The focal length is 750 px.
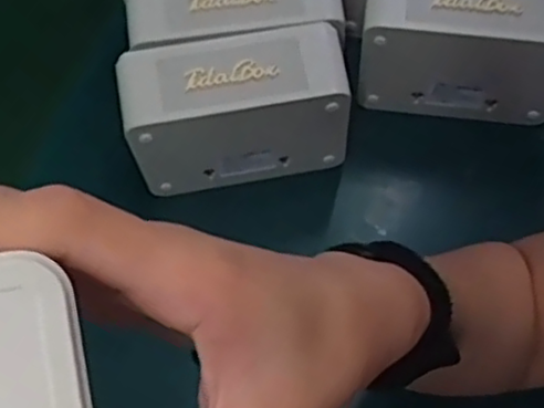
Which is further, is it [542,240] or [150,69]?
[150,69]

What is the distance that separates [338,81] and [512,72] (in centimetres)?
12.3

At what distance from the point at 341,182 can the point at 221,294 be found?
360 mm

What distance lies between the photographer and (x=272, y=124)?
45.9 cm

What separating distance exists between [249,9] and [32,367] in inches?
13.80

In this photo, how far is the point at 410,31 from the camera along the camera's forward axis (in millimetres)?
458

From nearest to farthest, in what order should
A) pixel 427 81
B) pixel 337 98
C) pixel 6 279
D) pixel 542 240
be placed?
pixel 6 279 → pixel 542 240 → pixel 337 98 → pixel 427 81

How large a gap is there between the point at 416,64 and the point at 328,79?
0.078 metres

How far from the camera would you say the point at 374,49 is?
47.9 centimetres

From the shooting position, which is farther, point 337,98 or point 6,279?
point 337,98

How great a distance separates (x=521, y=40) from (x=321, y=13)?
12.3 centimetres

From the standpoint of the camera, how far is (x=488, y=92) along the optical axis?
19.96 inches

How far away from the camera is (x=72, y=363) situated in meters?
0.157

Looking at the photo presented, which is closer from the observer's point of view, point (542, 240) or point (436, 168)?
point (542, 240)

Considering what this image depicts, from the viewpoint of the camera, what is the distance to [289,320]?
20.2cm

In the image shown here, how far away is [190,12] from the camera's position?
46.6 cm

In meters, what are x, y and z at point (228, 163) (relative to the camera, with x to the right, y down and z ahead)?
(-0.029, -0.027, 0.497)

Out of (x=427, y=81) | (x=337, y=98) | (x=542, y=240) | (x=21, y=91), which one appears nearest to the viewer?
(x=542, y=240)

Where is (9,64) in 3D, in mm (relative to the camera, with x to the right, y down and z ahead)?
(-210, -112, 604)

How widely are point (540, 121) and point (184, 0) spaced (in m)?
0.260

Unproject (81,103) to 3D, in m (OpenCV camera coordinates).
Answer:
(-0.157, -0.083, 0.618)

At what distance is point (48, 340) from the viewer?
0.155 meters

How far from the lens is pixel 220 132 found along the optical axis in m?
0.459
